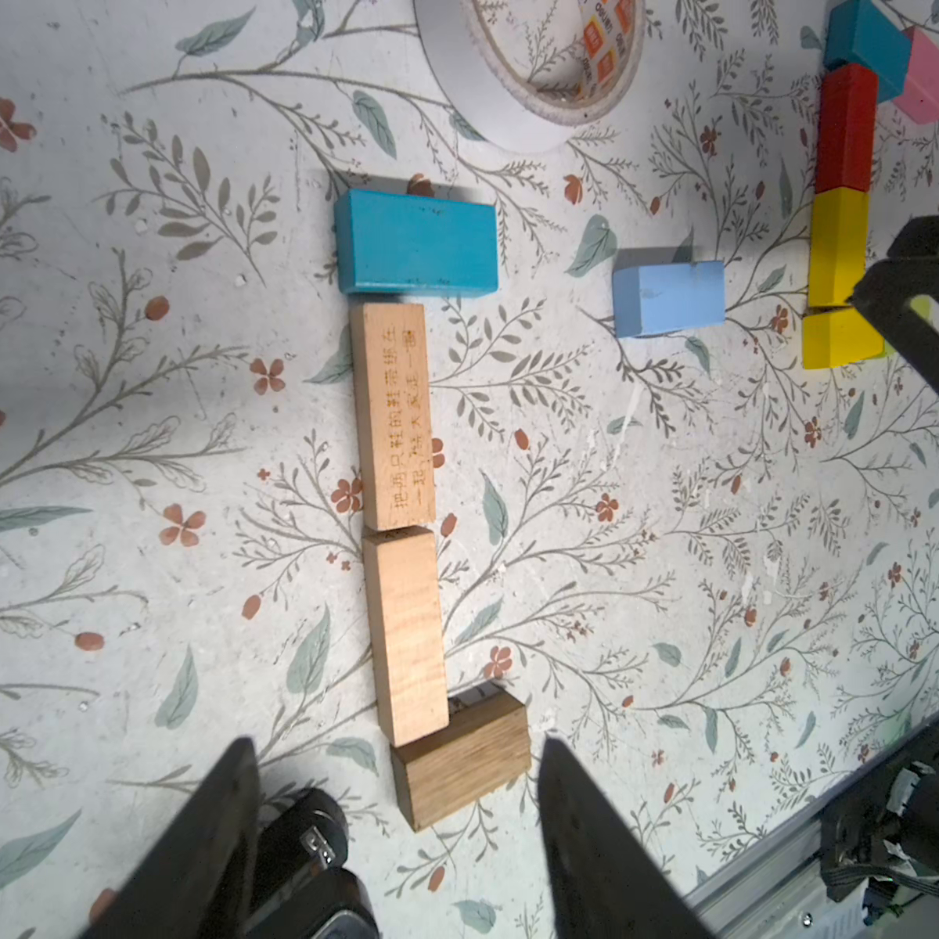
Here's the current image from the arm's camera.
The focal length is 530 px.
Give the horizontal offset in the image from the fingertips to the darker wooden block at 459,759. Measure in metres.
0.026 metres right
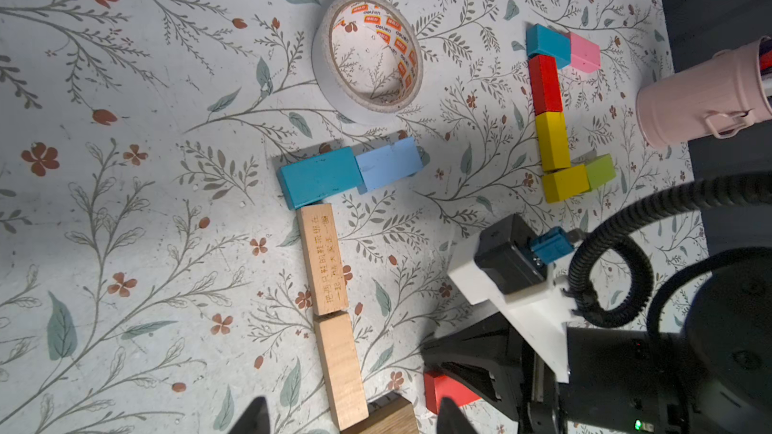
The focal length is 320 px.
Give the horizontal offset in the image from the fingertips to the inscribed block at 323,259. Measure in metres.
0.020 metres left
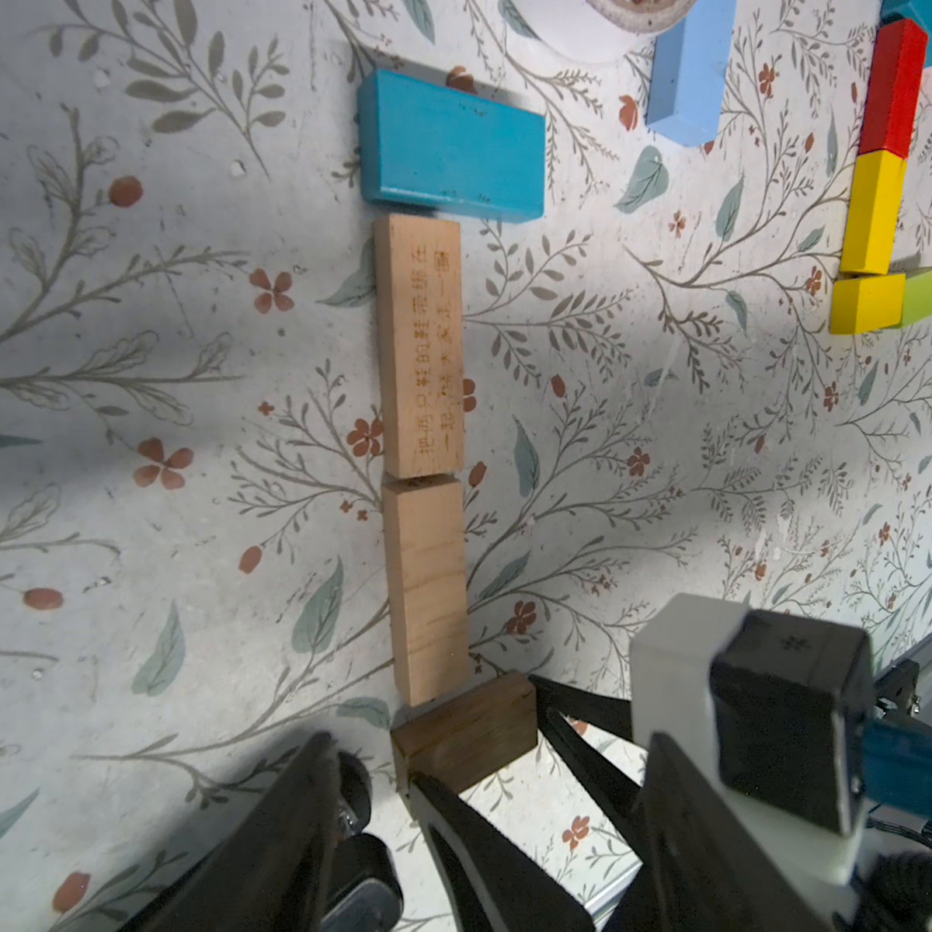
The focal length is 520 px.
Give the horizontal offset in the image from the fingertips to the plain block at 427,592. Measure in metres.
0.021 metres left
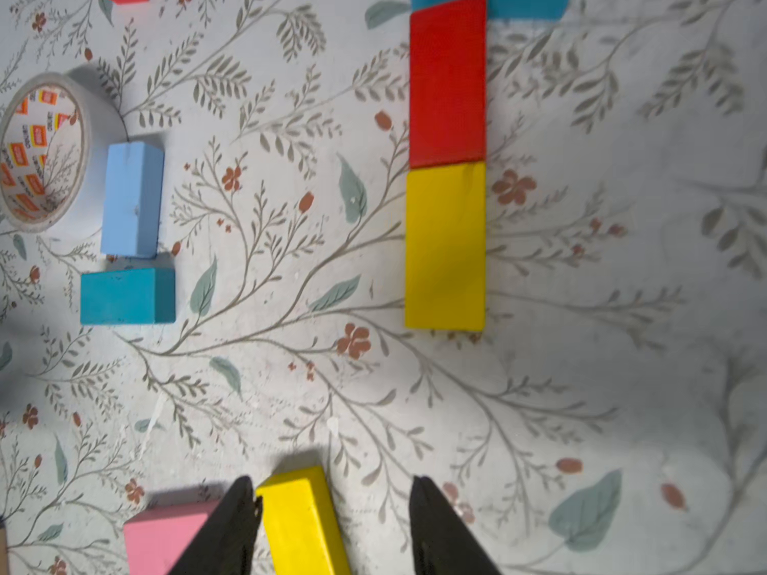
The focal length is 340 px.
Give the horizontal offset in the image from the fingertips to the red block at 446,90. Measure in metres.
0.043 metres right
